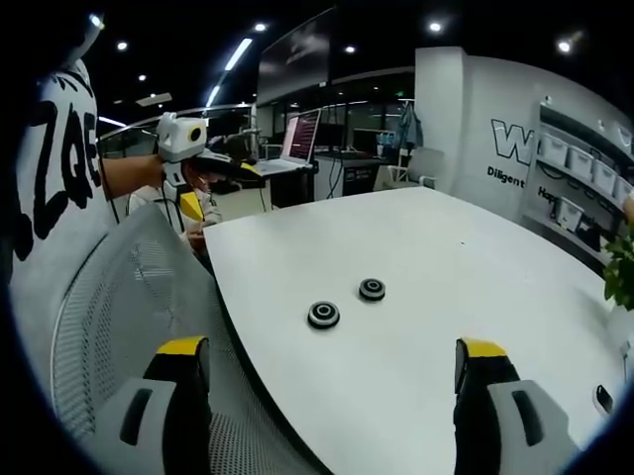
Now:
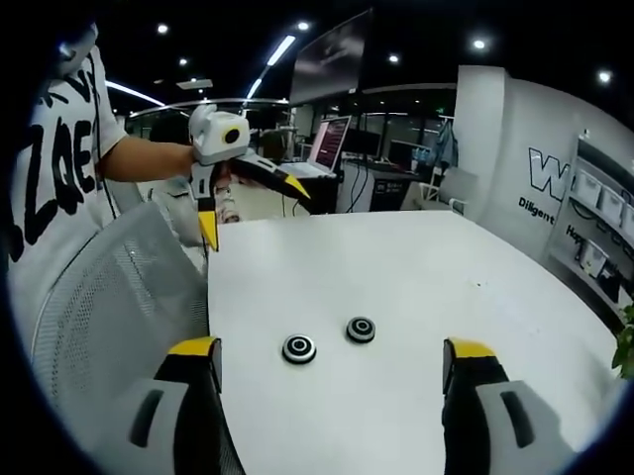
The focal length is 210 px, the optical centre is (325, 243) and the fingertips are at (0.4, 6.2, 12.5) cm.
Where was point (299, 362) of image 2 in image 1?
[325, 326]
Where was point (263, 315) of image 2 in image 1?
[278, 292]
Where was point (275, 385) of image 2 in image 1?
[310, 351]
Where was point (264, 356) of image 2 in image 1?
[291, 326]
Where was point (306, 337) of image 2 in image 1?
[328, 303]
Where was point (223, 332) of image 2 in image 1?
[244, 314]
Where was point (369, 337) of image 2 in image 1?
[380, 294]
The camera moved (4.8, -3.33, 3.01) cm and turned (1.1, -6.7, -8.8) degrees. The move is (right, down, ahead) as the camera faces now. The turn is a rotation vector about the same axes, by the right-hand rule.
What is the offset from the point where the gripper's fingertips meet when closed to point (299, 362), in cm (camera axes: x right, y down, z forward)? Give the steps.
In image 1: (325, 326)
Lens distortion: too large to triangulate
Depth by eye ≈ 23.4 cm
Right of the camera ≈ -3.4 cm
Down from the camera ≈ 15.2 cm
Offset = (right, down, depth) - fingertips = (-3.4, 15.2, 23.4) - (0.4, 6.2, 12.5) = (-3.8, 9.0, 10.9) cm
Would the fingertips close on that exact spot? no
